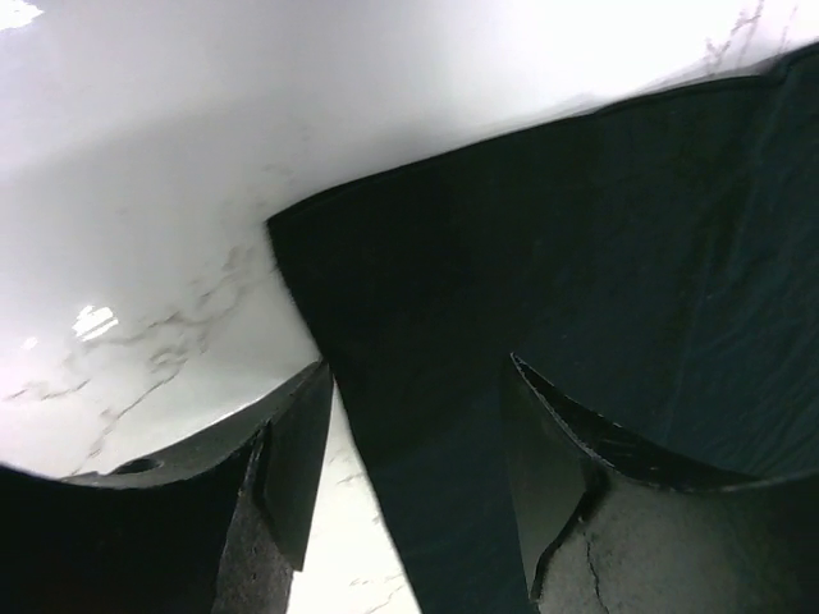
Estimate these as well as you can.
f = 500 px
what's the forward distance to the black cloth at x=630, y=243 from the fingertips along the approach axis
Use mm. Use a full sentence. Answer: The axial distance from the jaws to the black cloth at x=630, y=243 is 59 millimeters.
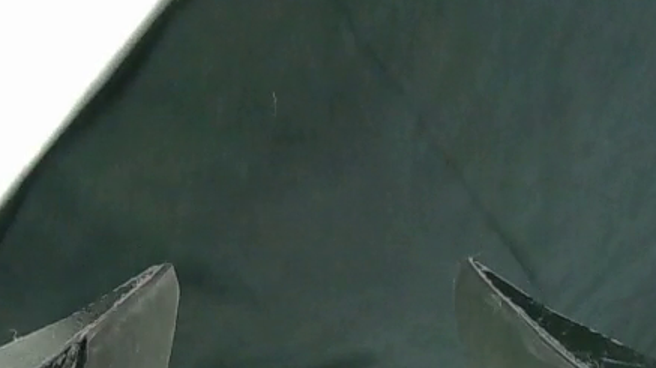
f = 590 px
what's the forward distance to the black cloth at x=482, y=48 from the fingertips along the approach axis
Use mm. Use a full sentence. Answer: The axial distance from the jaws to the black cloth at x=482, y=48 is 122 millimeters.
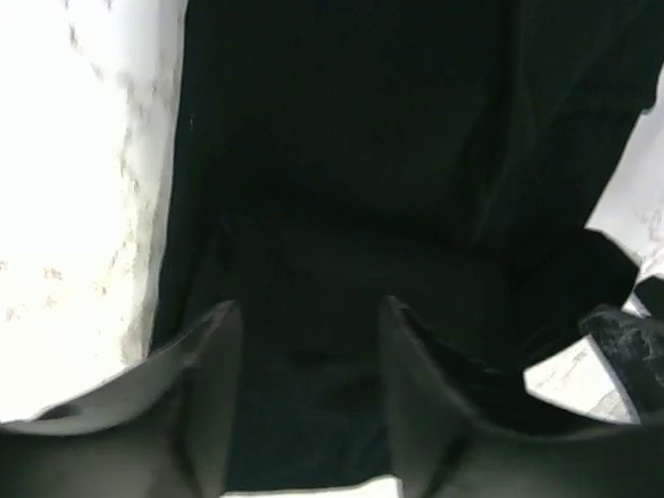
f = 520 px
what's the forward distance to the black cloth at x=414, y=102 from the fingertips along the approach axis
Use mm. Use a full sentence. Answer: The axial distance from the jaws to the black cloth at x=414, y=102 is 84 millimeters.
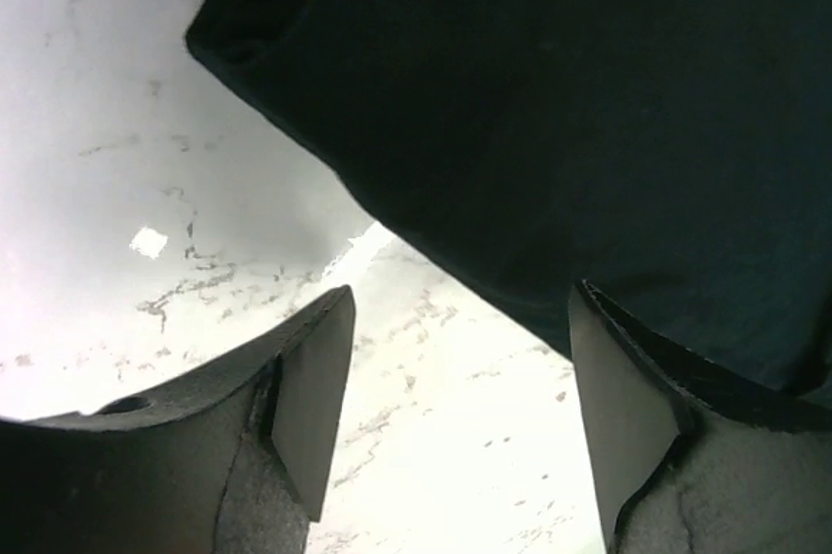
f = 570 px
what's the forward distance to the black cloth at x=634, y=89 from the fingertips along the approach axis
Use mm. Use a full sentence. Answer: The axial distance from the jaws to the black cloth at x=634, y=89 is 53 millimeters.
